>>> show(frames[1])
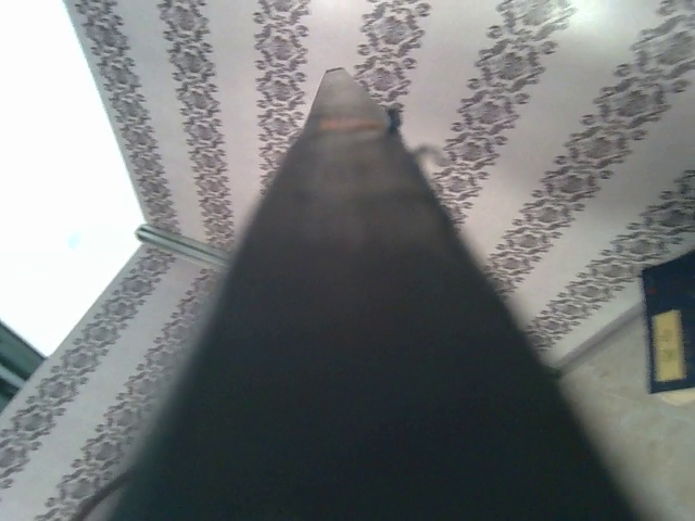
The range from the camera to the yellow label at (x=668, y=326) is 53.6 centimeters.
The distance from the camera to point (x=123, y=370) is 80.0 centimeters.
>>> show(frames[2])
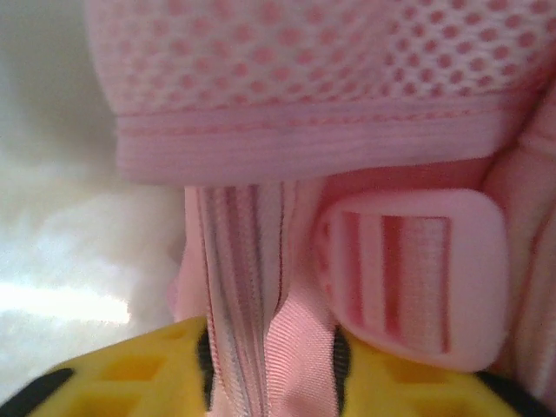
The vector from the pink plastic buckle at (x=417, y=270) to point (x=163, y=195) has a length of 9.5 centimeters.
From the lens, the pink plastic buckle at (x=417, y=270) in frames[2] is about 6.2 centimeters away.
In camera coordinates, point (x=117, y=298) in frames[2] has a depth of 13.4 centimeters.
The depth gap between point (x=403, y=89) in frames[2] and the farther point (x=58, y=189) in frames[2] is 4.8 centimeters.
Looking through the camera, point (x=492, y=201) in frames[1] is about 61.3 centimeters away.
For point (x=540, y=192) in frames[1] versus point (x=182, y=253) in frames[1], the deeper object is point (x=182, y=253) in frames[1].
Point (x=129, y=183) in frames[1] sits 87.6 centimeters from the camera.
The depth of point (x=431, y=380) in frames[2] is 6.2 centimeters.
